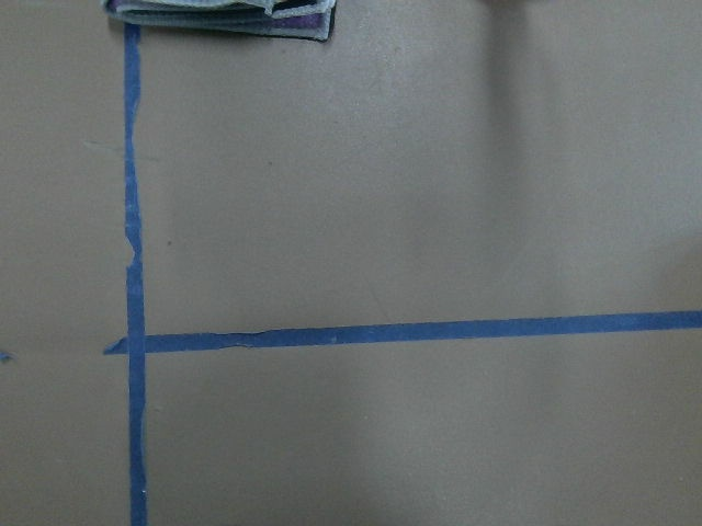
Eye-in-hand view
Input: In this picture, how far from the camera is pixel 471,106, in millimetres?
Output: Maybe 297 millimetres.
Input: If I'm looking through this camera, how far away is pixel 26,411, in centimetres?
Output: I'd estimate 29.2 centimetres.
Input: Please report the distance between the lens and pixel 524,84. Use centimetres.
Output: Roughly 29.7 centimetres.
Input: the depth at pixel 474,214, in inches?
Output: It's about 11.6 inches away.
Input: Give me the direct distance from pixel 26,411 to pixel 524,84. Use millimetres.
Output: roughly 346 millimetres
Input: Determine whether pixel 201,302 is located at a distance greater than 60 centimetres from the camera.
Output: No.
